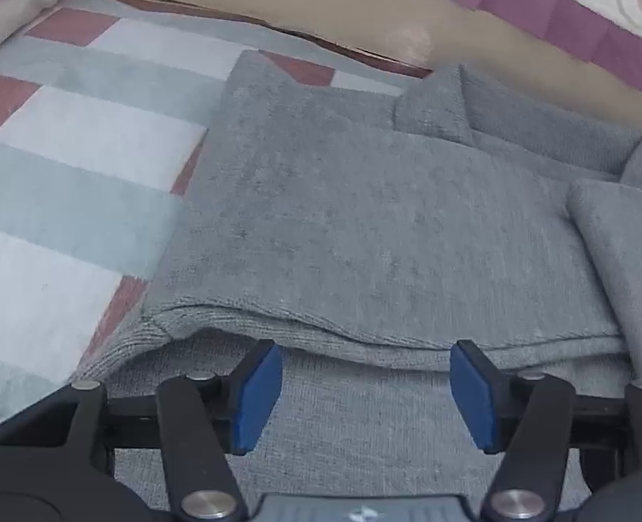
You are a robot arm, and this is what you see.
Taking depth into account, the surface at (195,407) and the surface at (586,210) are 12 in apart.
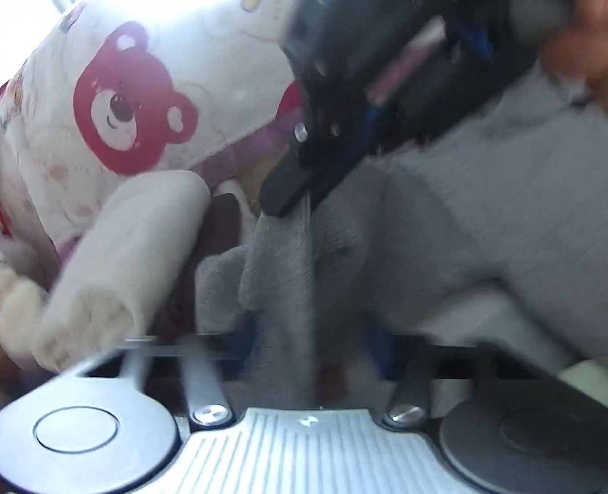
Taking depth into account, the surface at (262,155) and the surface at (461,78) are 17 in apart.
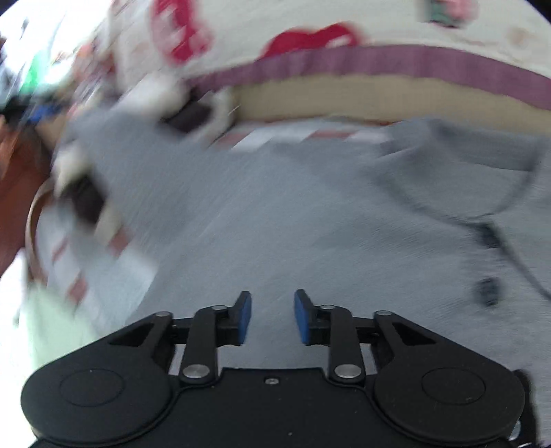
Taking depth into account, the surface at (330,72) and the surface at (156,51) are 18 in apart.
